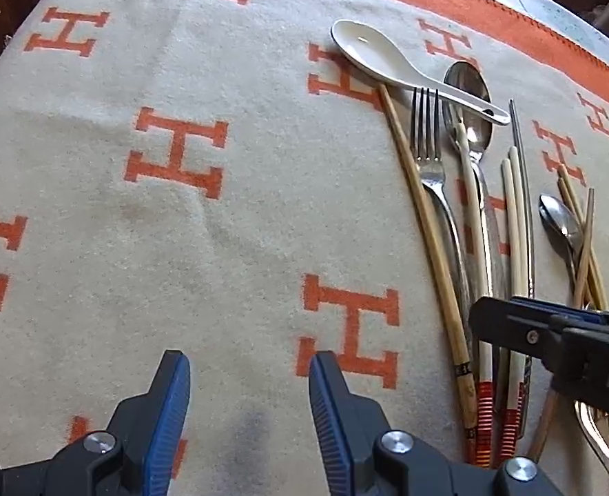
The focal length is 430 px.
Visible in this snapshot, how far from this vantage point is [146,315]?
0.525 feet

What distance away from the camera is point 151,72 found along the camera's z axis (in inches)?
8.06

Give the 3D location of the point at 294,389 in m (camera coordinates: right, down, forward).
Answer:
(-0.003, 0.057, 0.165)

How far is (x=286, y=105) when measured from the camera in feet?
0.712

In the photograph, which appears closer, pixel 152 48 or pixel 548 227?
pixel 152 48

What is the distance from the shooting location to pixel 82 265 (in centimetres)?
16.0

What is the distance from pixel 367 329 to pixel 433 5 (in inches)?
10.89

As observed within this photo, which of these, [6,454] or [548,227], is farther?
[548,227]

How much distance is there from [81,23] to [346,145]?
0.179 metres

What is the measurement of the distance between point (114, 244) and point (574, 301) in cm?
25.1

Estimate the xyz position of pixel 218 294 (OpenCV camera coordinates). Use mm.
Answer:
(-35, 19, 171)

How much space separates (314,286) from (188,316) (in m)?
0.055

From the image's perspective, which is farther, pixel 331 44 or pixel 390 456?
pixel 331 44

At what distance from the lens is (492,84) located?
10.83 inches

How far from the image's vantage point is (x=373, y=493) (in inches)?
2.78

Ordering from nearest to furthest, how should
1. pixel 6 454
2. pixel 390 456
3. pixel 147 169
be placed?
pixel 390 456
pixel 6 454
pixel 147 169

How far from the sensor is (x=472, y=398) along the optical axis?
17.6cm

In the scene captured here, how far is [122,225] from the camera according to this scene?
0.171m

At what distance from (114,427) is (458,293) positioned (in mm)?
170

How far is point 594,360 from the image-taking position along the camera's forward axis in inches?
4.07

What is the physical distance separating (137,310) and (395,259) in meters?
0.118

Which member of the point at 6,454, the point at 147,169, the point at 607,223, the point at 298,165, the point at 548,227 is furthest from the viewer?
the point at 607,223

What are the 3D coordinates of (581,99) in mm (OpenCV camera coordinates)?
(261, -134, 315)
